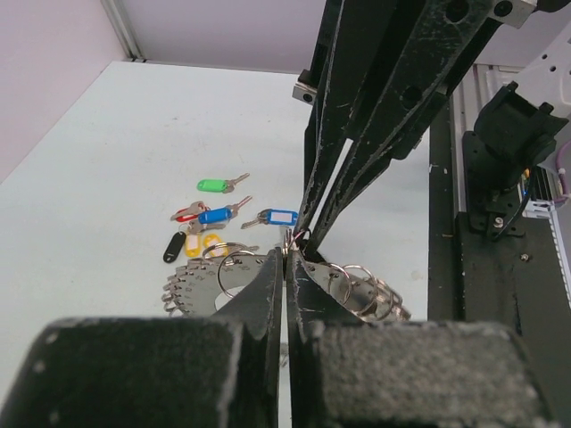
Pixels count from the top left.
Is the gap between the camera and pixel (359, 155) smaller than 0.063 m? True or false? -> false
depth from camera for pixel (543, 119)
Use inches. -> It's about 15.3 in away.
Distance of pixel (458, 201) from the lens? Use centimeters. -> 51.0 cm.
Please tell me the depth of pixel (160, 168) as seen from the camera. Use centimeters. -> Roughly 58.4 cm.
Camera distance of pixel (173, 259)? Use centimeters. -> It's 47.7 cm away.
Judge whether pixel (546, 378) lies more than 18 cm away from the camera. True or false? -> true
